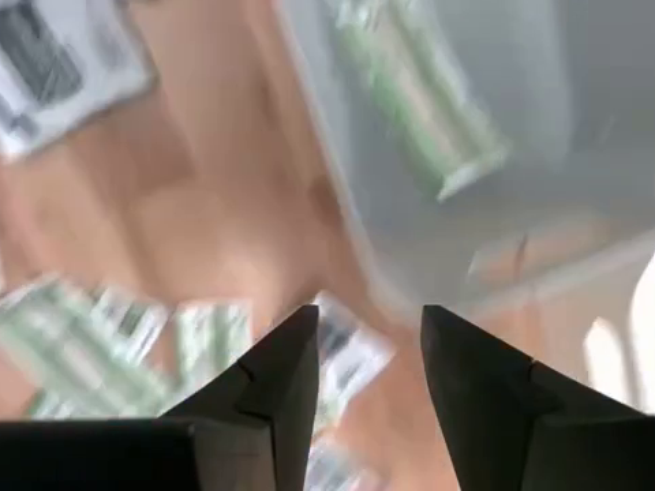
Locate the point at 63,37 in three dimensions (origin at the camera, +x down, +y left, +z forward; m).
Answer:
(-0.078, 0.099, 0.166)

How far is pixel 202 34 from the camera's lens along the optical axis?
17.8 cm

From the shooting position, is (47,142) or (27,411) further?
(27,411)

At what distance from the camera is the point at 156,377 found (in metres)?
0.208

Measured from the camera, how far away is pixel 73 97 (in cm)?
17.2

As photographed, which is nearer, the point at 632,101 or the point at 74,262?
the point at 632,101

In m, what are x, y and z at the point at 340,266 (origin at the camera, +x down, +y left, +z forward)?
(0.010, -0.006, 0.212)

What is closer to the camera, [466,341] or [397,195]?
[466,341]

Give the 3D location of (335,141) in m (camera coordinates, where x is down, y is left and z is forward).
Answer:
(-0.046, -0.003, 0.196)

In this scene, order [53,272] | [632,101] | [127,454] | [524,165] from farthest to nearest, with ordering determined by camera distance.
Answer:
[524,165]
[53,272]
[632,101]
[127,454]

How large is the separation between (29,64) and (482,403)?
19.1 centimetres

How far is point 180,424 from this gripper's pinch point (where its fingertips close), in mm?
77

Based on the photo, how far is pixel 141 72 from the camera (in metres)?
0.176

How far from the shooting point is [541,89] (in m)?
0.200

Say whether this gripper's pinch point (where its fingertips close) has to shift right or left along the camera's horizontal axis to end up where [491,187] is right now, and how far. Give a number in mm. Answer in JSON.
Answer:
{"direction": "right", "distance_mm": 67}

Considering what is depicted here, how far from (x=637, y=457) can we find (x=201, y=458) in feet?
0.130

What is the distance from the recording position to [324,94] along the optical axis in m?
0.190

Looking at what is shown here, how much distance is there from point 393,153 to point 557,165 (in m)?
0.077

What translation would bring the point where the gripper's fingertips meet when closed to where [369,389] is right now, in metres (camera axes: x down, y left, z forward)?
(0.056, -0.010, 0.122)

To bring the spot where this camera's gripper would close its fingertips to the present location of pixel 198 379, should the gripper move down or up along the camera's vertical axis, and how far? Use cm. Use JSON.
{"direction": "down", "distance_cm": 4.5}

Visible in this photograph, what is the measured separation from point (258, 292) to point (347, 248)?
46 mm

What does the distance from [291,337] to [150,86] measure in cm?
14.0

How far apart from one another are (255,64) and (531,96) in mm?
124

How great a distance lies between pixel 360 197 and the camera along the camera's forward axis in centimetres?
20.5

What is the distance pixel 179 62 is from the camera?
0.179 metres

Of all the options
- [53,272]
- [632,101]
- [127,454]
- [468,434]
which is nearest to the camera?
[127,454]

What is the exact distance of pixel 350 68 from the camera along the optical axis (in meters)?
0.189
